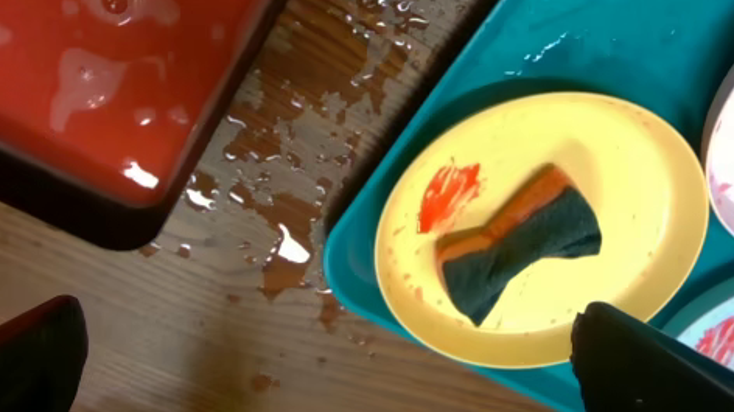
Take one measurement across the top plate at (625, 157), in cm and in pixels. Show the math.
Actual size ≈ 18.5 cm
Edges: (387, 303), (691, 152)
Size in the image = √((691 - 387)² + (303 - 152)²) = 339 px
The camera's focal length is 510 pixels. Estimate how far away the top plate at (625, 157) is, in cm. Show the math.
Depth = focal length · actual size / size in the image = 510 · 18.5 / 339 = 27.8 cm
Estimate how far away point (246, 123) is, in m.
0.28
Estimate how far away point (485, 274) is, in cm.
27.7
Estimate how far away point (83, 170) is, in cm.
28.1
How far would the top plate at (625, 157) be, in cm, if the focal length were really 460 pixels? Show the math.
Depth = focal length · actual size / size in the image = 460 · 18.5 / 339 = 25.1 cm
